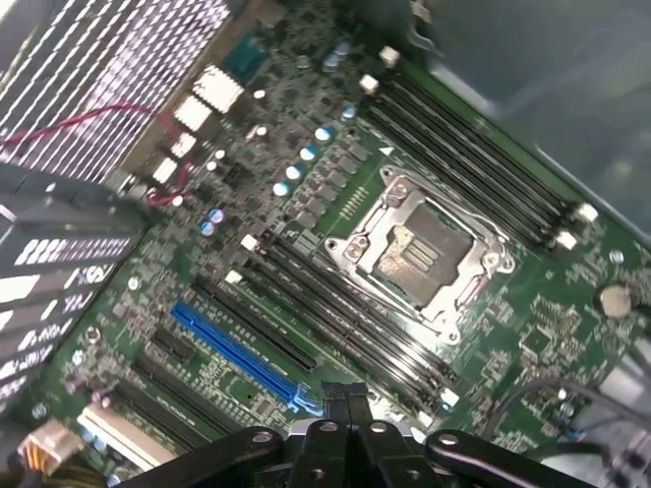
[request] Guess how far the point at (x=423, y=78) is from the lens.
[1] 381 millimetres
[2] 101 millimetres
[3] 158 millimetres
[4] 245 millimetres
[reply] [4] 245 millimetres
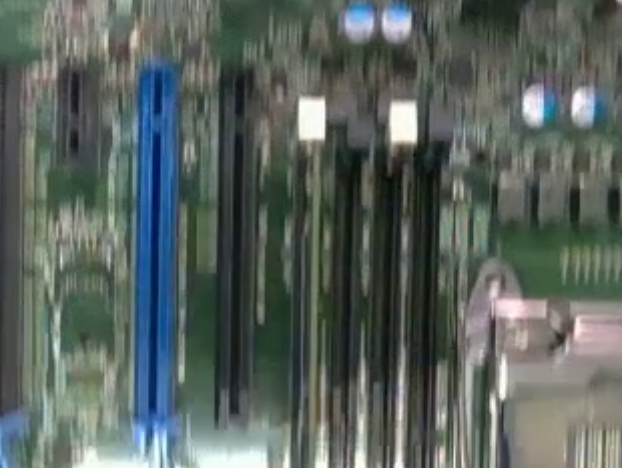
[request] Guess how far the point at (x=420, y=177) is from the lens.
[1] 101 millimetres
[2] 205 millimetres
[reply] [2] 205 millimetres
